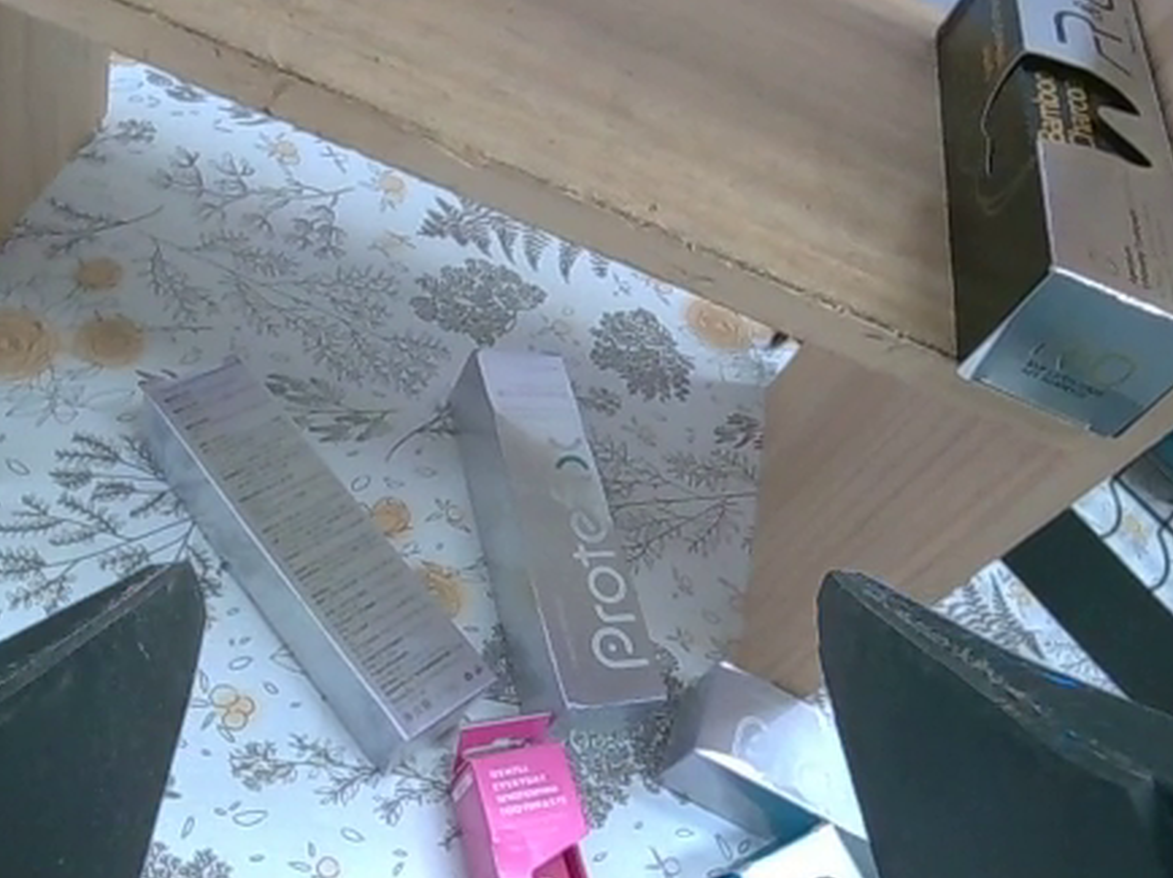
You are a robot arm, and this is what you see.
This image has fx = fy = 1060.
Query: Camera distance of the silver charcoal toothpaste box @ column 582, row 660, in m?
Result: 0.398 m
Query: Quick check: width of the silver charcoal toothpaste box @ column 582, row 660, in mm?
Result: 54 mm
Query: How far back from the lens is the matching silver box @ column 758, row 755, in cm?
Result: 39.9 cm
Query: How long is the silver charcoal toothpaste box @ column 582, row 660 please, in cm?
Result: 17.0 cm
